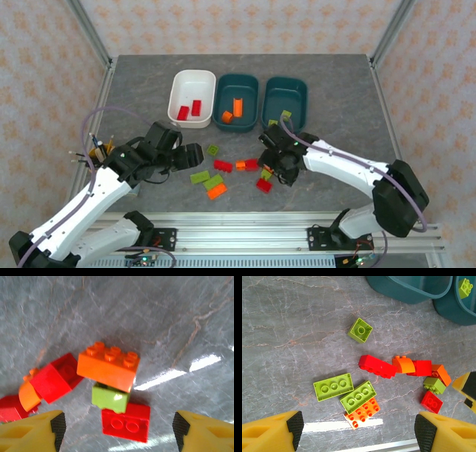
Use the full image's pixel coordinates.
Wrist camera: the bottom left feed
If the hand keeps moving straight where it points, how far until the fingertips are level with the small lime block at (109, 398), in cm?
Approximately 2.8 centimetres.
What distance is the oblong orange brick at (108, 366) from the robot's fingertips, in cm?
Distance is 3.8 centimetres.
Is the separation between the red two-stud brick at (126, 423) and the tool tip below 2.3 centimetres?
No.
